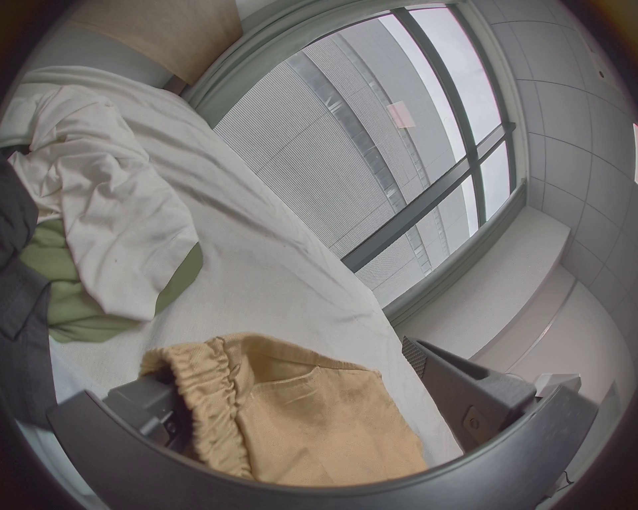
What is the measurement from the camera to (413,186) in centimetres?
125.0

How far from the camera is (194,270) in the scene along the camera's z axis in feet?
0.536

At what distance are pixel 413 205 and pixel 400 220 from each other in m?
0.167

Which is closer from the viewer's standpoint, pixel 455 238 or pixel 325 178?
pixel 325 178

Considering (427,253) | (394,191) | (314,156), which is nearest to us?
(314,156)

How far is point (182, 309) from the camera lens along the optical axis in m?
0.130

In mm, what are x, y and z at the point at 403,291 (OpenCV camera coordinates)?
(899, 386, 1670)

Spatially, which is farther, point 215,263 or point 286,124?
point 286,124

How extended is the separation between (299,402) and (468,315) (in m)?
2.067

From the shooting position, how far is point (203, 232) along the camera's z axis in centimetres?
22.0

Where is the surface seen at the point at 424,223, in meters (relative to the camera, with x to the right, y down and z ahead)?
(0.920, -0.274, 1.324)

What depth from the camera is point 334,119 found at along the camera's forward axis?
89.6cm

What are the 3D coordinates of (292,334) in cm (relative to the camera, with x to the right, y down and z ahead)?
(-3.8, 12.0, 24.3)

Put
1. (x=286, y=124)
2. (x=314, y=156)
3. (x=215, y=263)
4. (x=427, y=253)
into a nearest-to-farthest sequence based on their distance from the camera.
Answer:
(x=215, y=263)
(x=286, y=124)
(x=314, y=156)
(x=427, y=253)

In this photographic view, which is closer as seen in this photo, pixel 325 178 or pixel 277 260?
pixel 277 260

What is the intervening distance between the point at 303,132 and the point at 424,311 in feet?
6.787

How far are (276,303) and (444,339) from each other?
1976mm

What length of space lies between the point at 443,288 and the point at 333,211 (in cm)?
149.7

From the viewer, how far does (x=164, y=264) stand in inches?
4.87

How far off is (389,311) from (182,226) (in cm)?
183.8

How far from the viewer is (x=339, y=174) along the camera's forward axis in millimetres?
1089

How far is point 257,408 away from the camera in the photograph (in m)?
0.111

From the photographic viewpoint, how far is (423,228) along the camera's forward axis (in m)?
1.345
